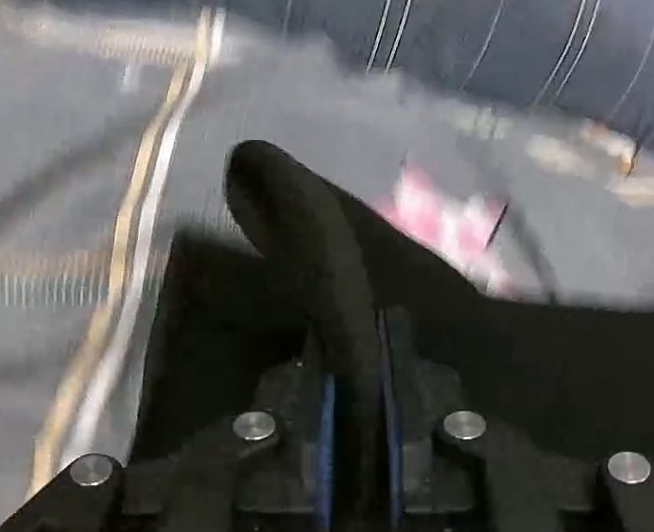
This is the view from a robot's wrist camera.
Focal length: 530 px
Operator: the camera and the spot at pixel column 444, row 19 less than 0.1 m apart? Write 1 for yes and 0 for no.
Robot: 0
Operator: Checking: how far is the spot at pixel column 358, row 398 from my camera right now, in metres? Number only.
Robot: 0.106
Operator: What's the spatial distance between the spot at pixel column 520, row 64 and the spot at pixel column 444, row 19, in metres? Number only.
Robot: 0.080
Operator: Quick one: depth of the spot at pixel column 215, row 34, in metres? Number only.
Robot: 0.316
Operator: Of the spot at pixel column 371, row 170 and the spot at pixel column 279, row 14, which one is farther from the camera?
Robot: spot at pixel column 279, row 14
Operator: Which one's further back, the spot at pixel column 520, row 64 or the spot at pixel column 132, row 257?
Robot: spot at pixel column 520, row 64
